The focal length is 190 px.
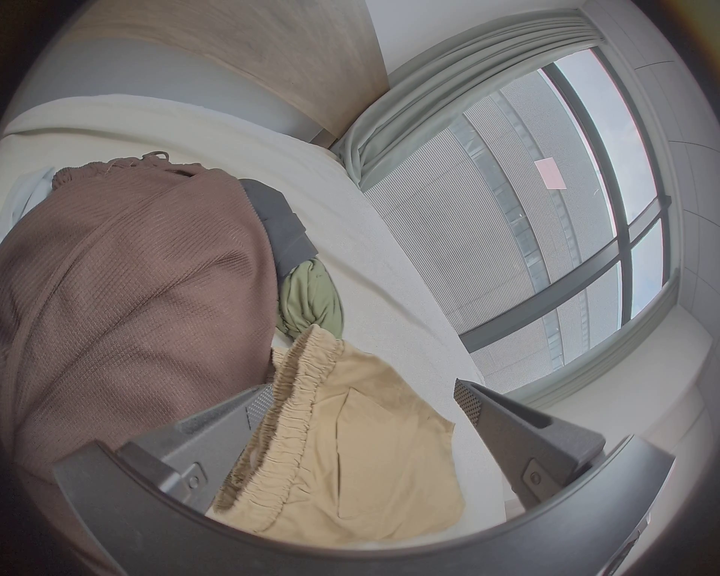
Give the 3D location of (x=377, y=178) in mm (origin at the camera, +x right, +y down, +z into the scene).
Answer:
(96, -605, 983)

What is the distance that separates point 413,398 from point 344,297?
0.206 m

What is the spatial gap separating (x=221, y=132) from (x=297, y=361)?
43.6 cm

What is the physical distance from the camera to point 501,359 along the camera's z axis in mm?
1294

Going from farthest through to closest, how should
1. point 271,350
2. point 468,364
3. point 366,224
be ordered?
point 468,364 → point 366,224 → point 271,350

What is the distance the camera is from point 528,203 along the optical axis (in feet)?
2.968

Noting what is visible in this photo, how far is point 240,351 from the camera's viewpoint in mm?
132

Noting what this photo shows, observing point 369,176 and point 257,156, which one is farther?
point 369,176

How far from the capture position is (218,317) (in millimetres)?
124

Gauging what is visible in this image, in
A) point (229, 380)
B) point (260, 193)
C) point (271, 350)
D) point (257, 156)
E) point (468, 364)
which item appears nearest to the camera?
point (229, 380)

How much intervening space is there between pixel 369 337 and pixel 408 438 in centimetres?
18.5

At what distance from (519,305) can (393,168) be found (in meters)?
1.292

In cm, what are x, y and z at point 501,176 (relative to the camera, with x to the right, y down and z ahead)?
(83.5, -66.1, 88.5)

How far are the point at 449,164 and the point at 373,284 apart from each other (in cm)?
98.5

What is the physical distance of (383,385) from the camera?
0.715 ft

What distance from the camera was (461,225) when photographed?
108.7 centimetres

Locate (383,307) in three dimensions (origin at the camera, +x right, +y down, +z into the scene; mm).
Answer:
(56, 45, 453)

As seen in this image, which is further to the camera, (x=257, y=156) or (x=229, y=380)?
(x=257, y=156)

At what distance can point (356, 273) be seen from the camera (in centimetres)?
42.4

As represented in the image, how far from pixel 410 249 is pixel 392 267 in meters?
0.609

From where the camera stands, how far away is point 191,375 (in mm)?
92

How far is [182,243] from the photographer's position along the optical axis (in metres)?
0.101

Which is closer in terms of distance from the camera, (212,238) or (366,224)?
(212,238)
